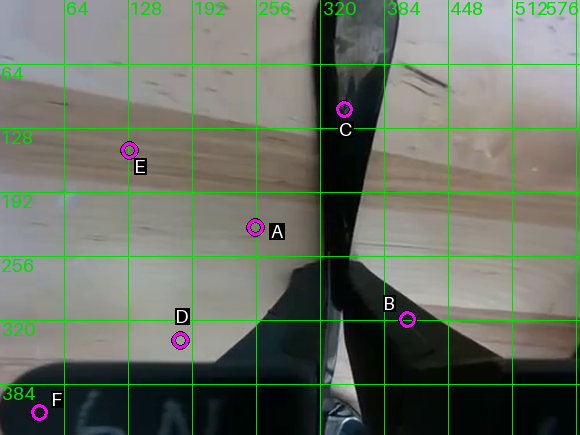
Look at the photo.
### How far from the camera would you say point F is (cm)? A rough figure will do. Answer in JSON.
{"answer_cm": 3}

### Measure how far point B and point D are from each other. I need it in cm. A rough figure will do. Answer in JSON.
{"answer_cm": 5}

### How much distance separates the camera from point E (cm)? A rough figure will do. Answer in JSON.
{"answer_cm": 7}

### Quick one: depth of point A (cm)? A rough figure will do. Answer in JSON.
{"answer_cm": 8}

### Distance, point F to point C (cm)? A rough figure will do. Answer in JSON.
{"answer_cm": 6}

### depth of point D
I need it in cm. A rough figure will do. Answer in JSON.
{"answer_cm": 9}

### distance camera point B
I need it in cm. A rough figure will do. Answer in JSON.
{"answer_cm": 7}

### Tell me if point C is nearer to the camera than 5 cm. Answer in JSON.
{"answer": false}

